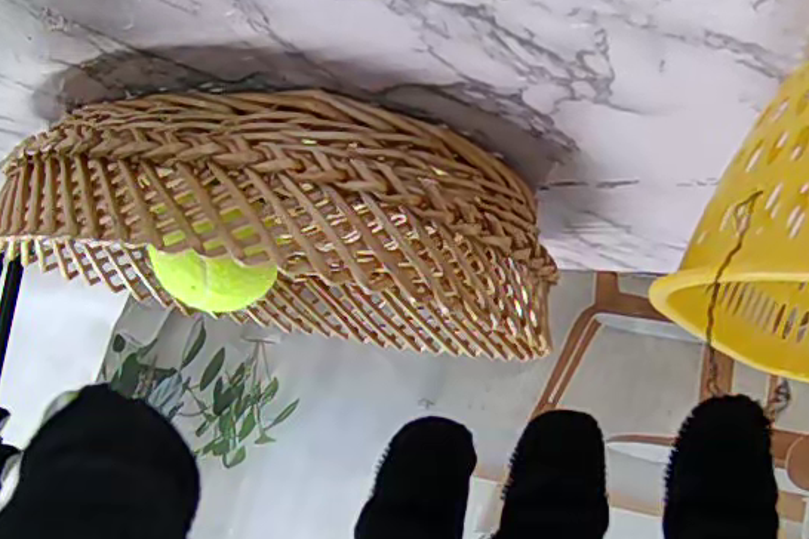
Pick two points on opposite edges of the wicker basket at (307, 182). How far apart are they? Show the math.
Real span ≈ 24.1 cm
Opposite edges: (12, 155), (551, 258)
Apparent span = √((551 − 12)² + (258 − 155)²) = 549 px
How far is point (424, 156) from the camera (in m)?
0.295
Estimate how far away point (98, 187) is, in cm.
30.2
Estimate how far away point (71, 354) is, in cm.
126.6
